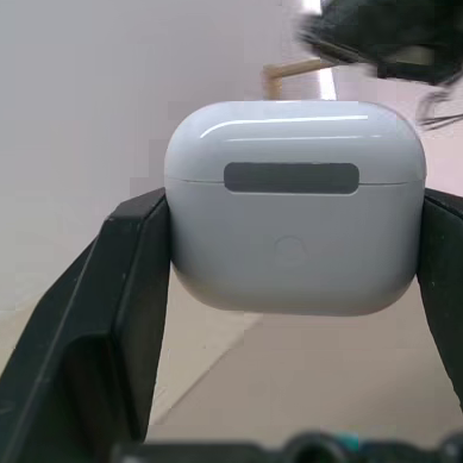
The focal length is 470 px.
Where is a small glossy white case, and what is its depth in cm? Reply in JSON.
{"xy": [295, 198], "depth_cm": 8.6}
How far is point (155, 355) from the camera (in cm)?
8.0
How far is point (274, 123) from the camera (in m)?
0.086
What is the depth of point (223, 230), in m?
0.089
